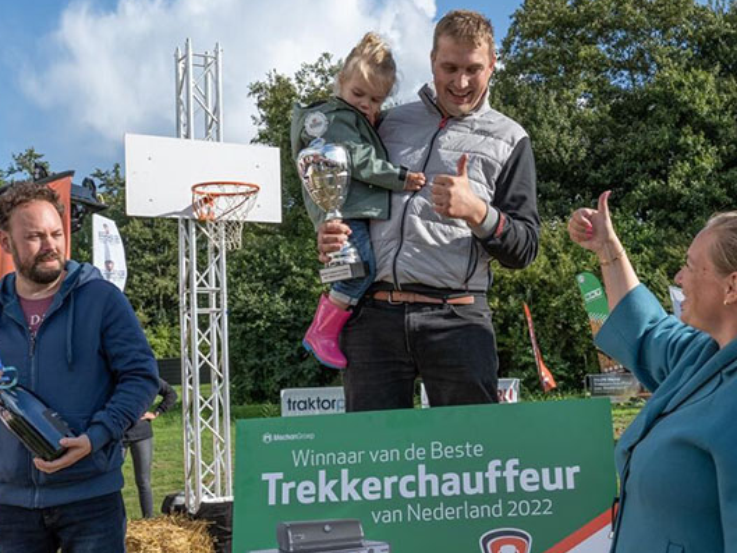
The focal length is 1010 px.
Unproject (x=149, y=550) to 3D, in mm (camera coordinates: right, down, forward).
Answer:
(-1400, 1775, 6676)

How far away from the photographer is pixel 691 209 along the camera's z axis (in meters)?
25.5

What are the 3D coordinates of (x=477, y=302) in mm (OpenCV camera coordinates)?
(305, 74, 2807)

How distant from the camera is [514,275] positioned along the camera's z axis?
72.0ft

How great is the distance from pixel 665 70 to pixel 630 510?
27.2 meters

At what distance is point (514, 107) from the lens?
90.8 ft

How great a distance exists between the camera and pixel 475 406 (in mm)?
2512

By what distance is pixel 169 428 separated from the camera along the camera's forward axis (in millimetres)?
19121

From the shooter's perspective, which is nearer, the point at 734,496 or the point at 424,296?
the point at 734,496

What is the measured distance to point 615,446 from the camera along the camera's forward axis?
2.14 m

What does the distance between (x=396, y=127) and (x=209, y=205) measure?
17.5 feet

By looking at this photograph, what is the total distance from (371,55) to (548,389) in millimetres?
16500

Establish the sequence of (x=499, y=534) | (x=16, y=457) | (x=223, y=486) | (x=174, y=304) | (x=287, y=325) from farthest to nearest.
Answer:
(x=174, y=304)
(x=287, y=325)
(x=223, y=486)
(x=16, y=457)
(x=499, y=534)

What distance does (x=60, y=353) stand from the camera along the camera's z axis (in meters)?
3.24

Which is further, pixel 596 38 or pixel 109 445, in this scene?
pixel 596 38

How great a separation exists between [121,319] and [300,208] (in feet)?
86.2

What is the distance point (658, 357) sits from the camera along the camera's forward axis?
7.00 feet

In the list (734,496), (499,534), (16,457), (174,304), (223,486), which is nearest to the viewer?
(734,496)

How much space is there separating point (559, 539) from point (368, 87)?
1312 millimetres

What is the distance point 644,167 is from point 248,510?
83.8 feet

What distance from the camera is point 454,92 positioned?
277cm

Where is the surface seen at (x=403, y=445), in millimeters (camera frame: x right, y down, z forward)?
(90, 427, 2551)

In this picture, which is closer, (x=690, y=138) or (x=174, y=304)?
(x=690, y=138)
